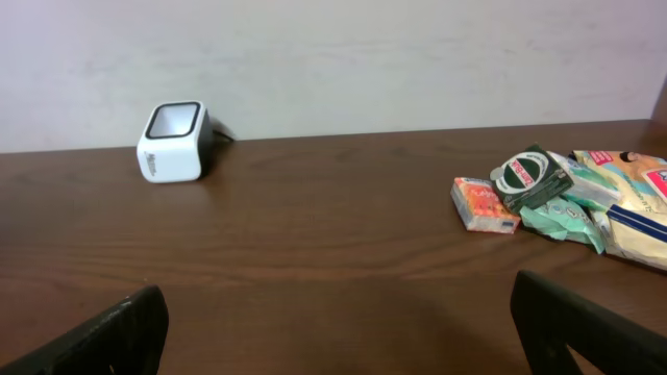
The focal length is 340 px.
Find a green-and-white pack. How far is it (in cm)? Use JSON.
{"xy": [532, 180], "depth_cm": 34.2}
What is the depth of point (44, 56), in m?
0.539
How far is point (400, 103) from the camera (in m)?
0.572
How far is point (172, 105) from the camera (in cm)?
52.4
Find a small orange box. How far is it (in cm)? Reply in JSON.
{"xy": [482, 203], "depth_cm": 36.3}
